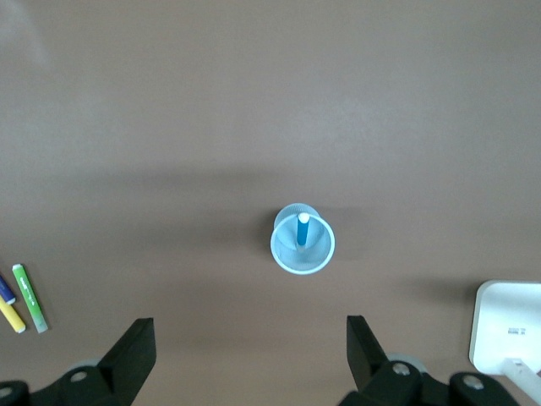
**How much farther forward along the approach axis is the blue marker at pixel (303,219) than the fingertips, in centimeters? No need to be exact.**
Roughly 28 centimeters

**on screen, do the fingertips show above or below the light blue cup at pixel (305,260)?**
Below

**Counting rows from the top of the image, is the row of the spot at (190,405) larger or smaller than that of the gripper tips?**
Larger

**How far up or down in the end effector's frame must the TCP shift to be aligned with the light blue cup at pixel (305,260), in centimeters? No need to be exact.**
7 centimeters down

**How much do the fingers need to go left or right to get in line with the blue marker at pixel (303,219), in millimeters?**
54 millimeters to the right

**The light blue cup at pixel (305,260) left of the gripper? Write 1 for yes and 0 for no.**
0

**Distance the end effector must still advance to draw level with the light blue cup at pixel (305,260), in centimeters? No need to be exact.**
Roughly 34 centimeters

